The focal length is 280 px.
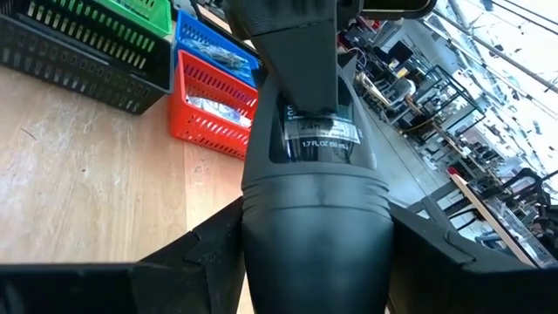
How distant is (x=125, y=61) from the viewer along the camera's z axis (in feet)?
1.12

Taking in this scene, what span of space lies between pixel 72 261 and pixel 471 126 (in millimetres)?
4897

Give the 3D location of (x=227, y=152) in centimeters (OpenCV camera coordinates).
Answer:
(-7.0, -0.9, 36.6)

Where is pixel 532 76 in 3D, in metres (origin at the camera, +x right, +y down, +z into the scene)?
(3.265, -1.081, 3.643)

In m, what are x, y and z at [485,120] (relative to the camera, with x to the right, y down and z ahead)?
(2.934, -0.556, 4.026)

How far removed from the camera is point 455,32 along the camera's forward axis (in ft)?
14.09

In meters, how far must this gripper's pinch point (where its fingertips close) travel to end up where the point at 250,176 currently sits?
0.03

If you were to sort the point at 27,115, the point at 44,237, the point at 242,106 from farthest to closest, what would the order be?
the point at 242,106 → the point at 27,115 → the point at 44,237

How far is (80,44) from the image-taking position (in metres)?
0.31

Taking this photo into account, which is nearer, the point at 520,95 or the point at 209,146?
the point at 209,146

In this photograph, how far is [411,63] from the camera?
442.1cm

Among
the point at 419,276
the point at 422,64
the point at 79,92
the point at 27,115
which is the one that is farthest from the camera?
the point at 422,64

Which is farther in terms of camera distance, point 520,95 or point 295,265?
point 520,95

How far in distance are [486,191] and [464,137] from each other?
230.6 cm

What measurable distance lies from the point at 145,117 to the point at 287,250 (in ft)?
0.97

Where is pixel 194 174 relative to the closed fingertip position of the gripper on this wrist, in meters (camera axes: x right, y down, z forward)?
(-0.106, -0.002, 0.202)

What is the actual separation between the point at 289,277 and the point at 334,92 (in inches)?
2.21

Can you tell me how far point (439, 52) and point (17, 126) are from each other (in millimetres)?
5178

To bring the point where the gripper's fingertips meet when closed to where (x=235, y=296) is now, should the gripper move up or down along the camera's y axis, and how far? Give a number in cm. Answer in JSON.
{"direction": "down", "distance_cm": 2.2}

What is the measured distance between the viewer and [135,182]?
0.25 m

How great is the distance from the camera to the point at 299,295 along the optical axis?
0.07m

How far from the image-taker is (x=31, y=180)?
19.9 centimetres

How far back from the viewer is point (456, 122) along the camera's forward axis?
4177 millimetres

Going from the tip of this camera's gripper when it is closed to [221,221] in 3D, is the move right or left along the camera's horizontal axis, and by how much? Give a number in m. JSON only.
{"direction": "left", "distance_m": 0.028}

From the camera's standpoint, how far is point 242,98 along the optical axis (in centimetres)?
42.8

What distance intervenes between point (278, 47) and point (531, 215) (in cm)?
276.0
